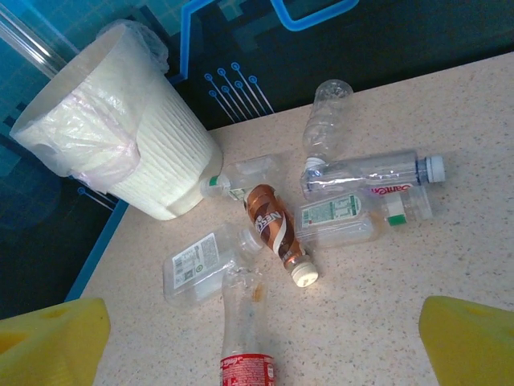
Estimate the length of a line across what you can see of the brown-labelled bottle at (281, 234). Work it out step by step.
Physical size: about 16.1 cm
Opposite edges: (253, 189), (311, 283)
Apparent size = sqrt((311 - 253)^2 + (283 - 189)^2) = 110 px
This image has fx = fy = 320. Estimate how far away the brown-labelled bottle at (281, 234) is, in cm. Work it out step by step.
Depth = focal length * physical size / apparent size = 320 * 16.1 / 110 = 46.8 cm
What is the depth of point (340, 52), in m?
0.546
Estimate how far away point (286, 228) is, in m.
0.432
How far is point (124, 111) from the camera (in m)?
0.477
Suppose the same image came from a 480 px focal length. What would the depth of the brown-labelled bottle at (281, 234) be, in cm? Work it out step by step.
Depth = focal length * physical size / apparent size = 480 * 16.1 / 110 = 70.3 cm
